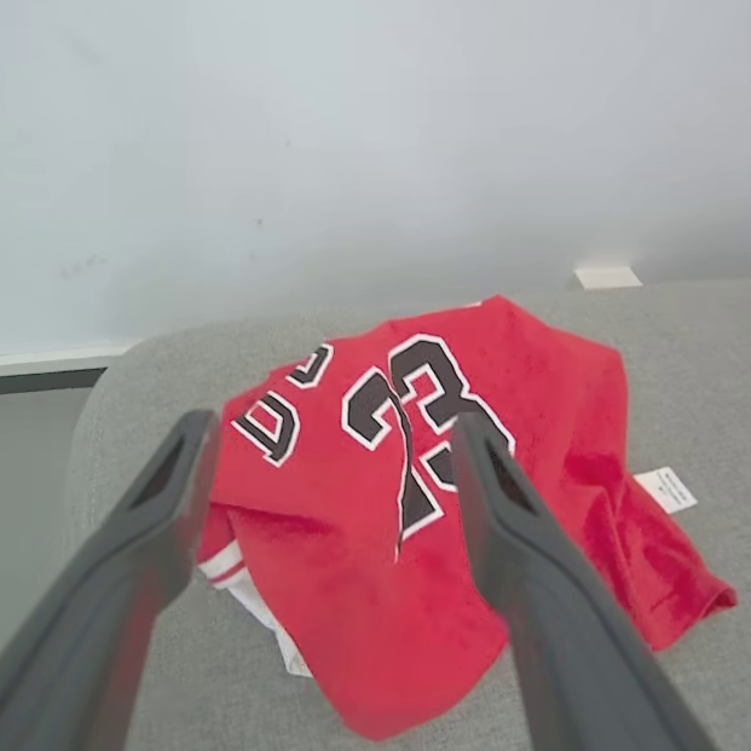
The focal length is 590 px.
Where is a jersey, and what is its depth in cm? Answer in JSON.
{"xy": [334, 546], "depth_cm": 20.8}
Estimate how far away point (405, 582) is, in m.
0.23
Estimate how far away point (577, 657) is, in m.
0.06
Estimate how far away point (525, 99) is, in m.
0.56
